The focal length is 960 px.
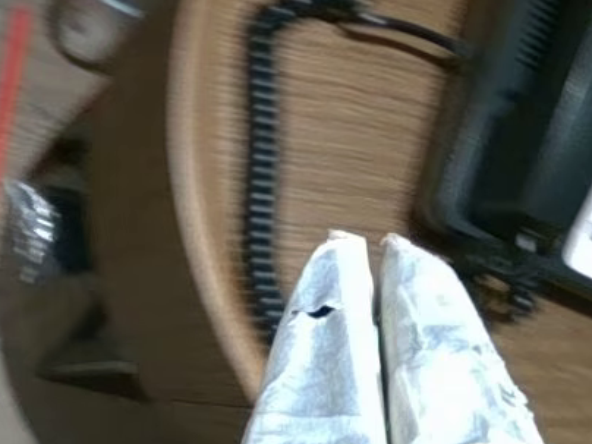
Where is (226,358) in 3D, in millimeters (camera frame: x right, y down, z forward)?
(-27, 55, 377)

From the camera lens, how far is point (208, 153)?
1.283ft

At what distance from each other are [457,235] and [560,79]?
0.075 metres

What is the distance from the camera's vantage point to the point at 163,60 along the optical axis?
0.404 metres

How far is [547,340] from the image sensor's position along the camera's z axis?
0.461 metres

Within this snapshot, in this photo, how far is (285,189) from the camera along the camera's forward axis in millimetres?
409

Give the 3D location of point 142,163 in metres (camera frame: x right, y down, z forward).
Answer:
(-0.065, -0.025, 0.411)

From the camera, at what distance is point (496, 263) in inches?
16.11

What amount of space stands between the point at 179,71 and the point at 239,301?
0.316 ft

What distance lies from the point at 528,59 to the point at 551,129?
42mm

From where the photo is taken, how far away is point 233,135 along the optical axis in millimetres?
399

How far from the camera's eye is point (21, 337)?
0.942m

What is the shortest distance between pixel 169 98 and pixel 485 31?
5.62 inches

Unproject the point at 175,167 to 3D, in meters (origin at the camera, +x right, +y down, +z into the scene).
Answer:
(-0.047, -0.021, 0.383)

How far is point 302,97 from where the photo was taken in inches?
16.51

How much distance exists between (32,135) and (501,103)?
67.3cm

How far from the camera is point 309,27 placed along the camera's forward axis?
16.77 inches
